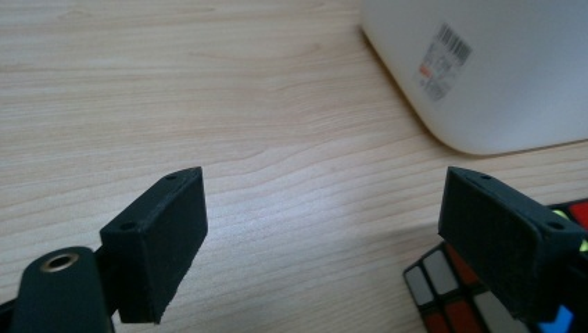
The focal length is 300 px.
Q1. Which vertical direction in the frame gets the barcode label over to the cube seen at <444, 287>?
1: down 2: up
A1. 1

Q2. what sideways direction should the barcode label move in to be centred in the image horizontally?
1: left 2: right
A2. 1

Q3. Does the cube seen at <444, 287> have to shift right or left so it's in the horizontal middle of the photo?
1: right 2: left
A3. 2

